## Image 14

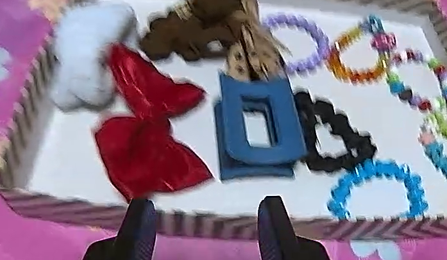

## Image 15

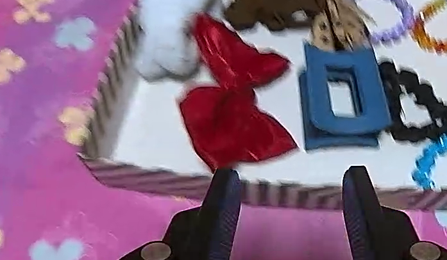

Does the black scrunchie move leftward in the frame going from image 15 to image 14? yes
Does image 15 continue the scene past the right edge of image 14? no
